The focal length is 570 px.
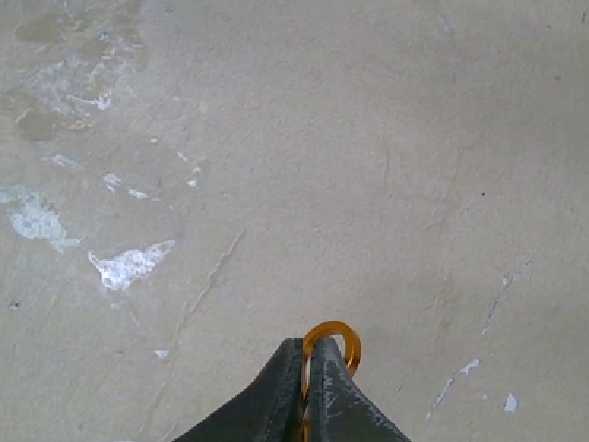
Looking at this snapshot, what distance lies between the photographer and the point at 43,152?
0.221 metres

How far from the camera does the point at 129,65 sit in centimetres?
22.9

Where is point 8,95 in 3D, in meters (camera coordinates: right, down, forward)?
(-0.107, -0.047, 0.224)

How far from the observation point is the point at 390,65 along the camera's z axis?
234mm

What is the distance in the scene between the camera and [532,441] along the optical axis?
21.2cm

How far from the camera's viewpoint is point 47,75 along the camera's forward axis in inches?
8.91

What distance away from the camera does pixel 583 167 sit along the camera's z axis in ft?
0.758

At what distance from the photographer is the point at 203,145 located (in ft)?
0.737

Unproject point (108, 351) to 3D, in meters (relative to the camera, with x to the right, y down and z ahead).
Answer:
(-0.067, 0.048, 0.211)

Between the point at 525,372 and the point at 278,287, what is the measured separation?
0.104 metres

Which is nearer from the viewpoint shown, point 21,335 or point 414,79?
point 21,335

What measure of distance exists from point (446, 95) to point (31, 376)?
0.629 feet

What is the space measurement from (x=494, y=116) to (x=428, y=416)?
12.4 cm

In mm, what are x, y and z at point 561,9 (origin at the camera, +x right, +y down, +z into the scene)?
(116, -92, 242)

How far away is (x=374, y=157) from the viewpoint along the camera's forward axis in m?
0.227

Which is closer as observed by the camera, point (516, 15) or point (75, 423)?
point (75, 423)

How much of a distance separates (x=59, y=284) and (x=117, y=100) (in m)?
0.073

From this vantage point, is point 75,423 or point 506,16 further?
point 506,16

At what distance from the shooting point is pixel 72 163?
22.1 centimetres

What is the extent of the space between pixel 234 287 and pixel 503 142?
0.124 metres

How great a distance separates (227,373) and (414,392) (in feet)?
0.235
